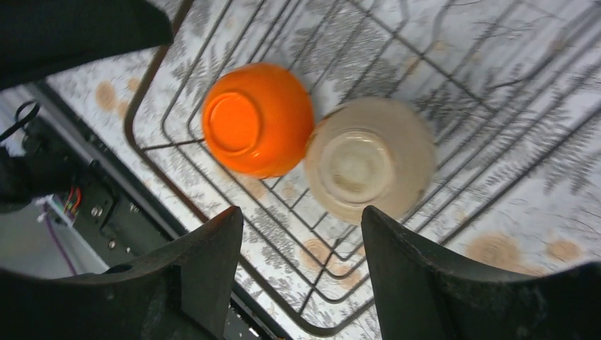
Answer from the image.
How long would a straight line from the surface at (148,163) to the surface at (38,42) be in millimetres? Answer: Somewhere around 339 mm.
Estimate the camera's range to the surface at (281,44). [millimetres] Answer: 324 mm from the camera.
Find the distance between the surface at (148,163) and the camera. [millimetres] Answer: Maybe 414 mm.
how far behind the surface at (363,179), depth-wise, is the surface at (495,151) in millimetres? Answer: Estimated 44 mm.
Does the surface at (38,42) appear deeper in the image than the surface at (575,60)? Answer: nope
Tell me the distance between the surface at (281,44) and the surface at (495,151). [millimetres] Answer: Around 233 mm.
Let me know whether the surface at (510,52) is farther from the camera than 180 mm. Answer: yep
